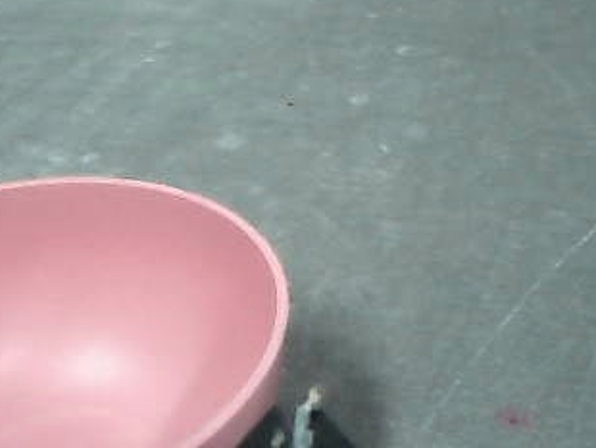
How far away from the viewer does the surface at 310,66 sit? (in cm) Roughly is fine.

56 centimeters

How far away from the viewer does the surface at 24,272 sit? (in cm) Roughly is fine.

30 centimeters

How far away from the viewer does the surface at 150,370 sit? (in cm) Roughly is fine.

29 centimeters

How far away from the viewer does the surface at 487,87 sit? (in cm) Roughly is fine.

53 centimeters

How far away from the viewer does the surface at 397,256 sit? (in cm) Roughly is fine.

38 centimeters

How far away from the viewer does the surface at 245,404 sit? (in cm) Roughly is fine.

20 centimeters

